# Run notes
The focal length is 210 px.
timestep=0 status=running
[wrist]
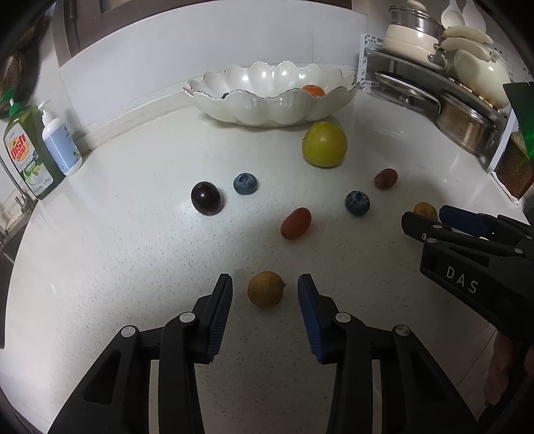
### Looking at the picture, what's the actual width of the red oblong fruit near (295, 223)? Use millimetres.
18

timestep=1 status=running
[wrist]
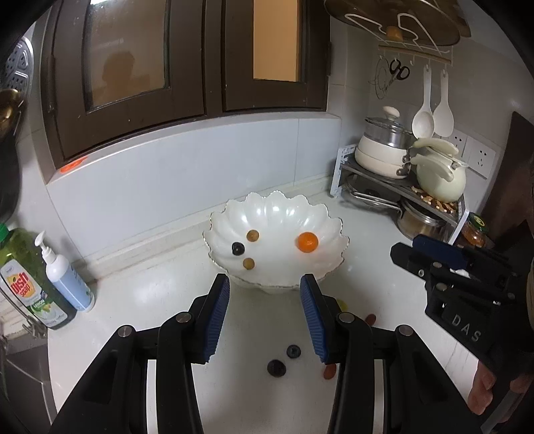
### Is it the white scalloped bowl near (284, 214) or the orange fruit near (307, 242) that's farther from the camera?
white scalloped bowl

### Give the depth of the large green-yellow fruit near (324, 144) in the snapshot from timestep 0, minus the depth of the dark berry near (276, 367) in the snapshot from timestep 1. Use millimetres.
-59

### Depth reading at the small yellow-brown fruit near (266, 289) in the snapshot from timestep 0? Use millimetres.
116

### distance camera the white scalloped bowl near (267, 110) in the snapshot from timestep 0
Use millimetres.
216

